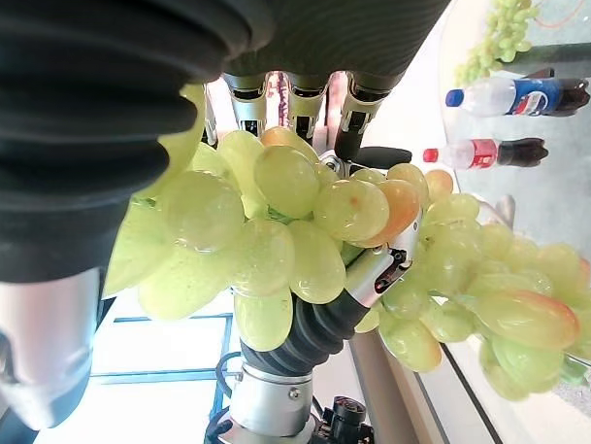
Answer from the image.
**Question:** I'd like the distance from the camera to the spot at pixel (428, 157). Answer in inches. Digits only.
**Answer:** 24.2

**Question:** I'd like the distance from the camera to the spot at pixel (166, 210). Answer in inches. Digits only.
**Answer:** 3.2

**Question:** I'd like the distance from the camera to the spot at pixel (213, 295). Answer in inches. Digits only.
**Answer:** 3.7

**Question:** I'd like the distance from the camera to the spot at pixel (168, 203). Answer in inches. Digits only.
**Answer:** 3.2

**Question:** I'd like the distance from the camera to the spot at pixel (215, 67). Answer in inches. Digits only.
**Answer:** 2.5

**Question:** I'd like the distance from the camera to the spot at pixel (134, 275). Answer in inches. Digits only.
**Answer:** 3.2

